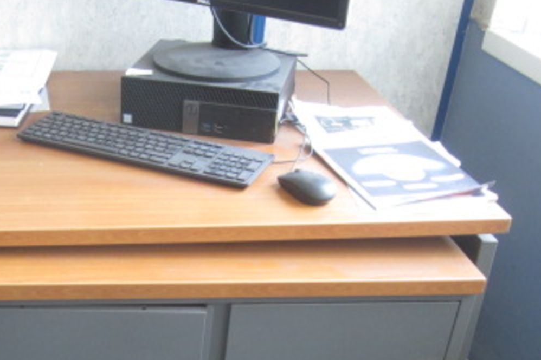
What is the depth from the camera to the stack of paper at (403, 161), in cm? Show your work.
Opposite edges: (292, 102), (489, 188)
True span across the view: about 35.8 cm
Apparent span = sqrt((489 - 292)^2 + (188 - 102)^2) = 215 px
Focal length: about 860 px
Depth = focal length * true span / apparent span = 860 * 35.8 / 215 = 143.2 cm
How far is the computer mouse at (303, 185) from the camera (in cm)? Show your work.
Opposite edges: (278, 175), (334, 197)
True span across the view: about 9.0 cm
Apparent span = sqrt((334 - 278)^2 + (197 - 175)^2) = 60 px
Depth = focal length * true span / apparent span = 860 * 9.0 / 60 = 129.0 cm
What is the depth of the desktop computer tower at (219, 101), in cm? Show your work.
Opposite edges: (121, 77), (288, 103)
True span across the view: about 29.5 cm
Apparent span = sqrt((288 - 121)^2 + (103 - 77)^2) = 169 px
Depth = focal length * true span / apparent span = 860 * 29.5 / 169 = 150.1 cm
